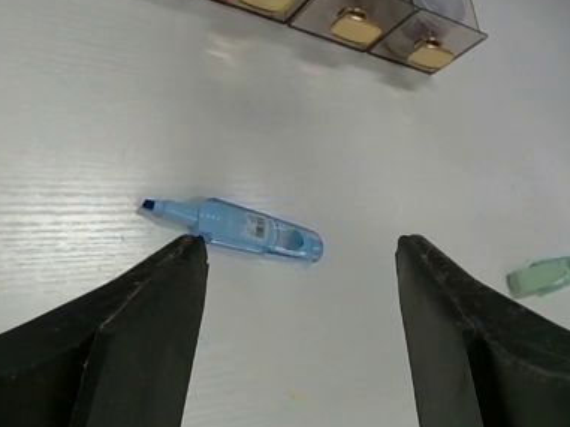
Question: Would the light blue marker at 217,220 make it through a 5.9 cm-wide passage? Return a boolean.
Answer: True

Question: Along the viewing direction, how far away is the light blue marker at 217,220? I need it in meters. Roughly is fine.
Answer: ~0.34 m.

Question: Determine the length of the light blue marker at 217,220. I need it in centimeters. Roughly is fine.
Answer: ~11 cm.

